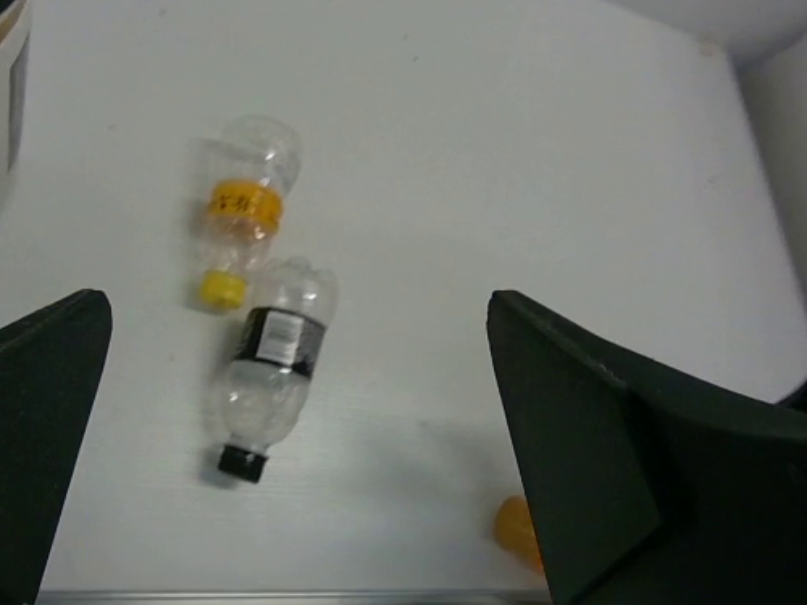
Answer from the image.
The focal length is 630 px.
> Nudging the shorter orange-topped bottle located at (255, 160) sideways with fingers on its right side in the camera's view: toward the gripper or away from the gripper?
away from the gripper
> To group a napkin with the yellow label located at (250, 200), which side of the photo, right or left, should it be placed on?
left
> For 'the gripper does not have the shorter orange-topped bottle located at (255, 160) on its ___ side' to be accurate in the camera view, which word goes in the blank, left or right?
right
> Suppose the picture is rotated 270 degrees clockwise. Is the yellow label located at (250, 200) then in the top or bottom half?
bottom
